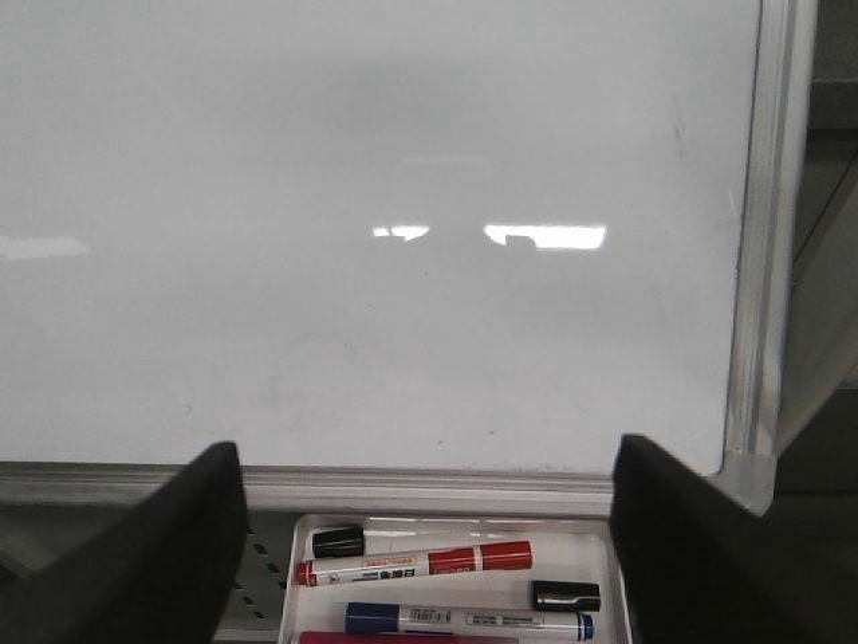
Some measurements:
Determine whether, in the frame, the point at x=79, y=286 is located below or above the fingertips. above
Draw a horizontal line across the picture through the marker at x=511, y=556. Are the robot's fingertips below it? no
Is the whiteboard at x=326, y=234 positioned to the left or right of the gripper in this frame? left
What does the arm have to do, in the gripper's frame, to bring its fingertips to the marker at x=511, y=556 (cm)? 3 cm to the right, then 13 cm down, then 13 cm forward
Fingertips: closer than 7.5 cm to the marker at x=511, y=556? no
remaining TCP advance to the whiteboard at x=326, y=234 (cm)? 16 cm
